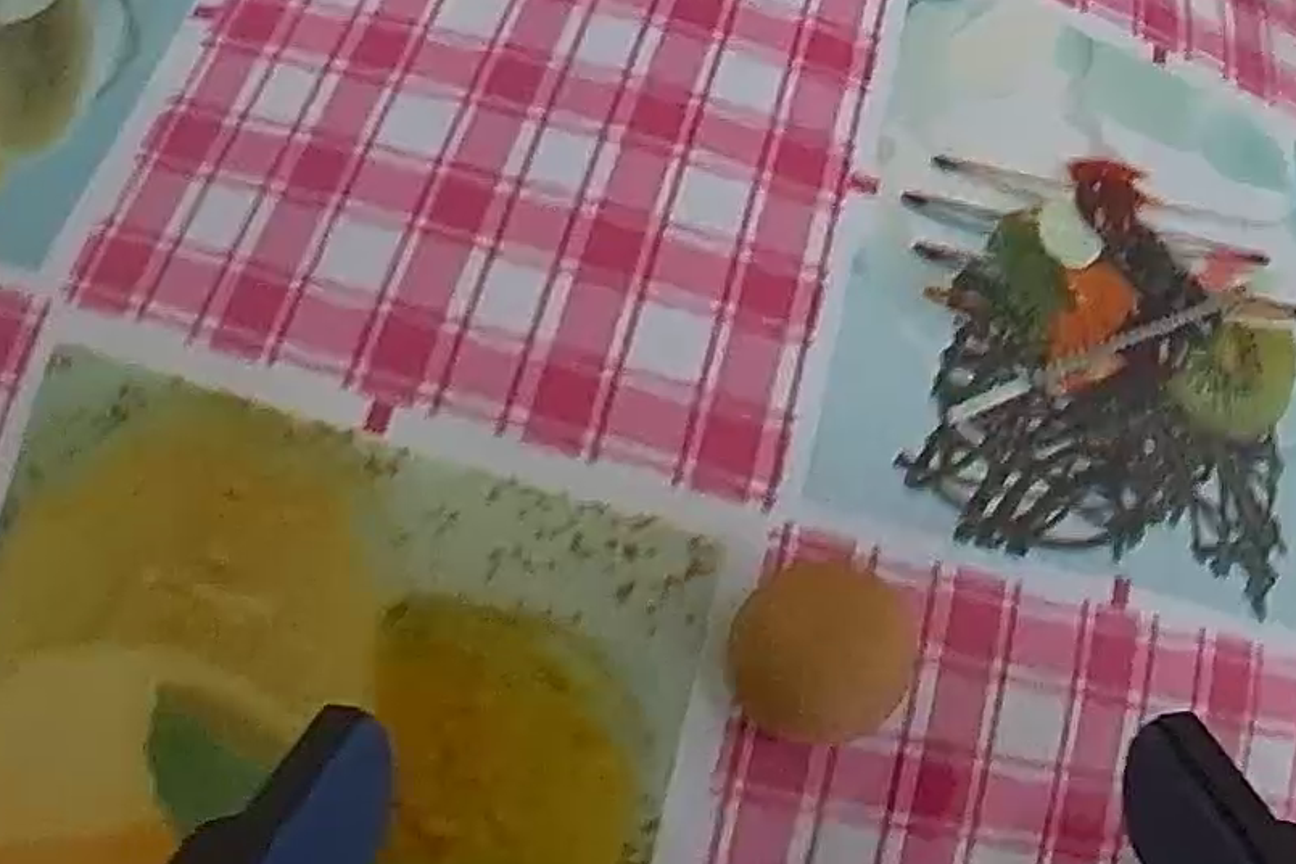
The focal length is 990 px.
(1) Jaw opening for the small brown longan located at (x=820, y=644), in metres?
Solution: Just about 0.026 metres.
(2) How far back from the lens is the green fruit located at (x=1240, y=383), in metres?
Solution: The green fruit located at (x=1240, y=383) sits about 0.180 metres away.
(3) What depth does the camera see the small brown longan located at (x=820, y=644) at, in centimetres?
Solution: I'd estimate 12.8 centimetres.
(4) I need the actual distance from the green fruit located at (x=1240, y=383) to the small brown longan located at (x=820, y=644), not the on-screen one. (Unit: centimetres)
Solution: It's about 11.0 centimetres.
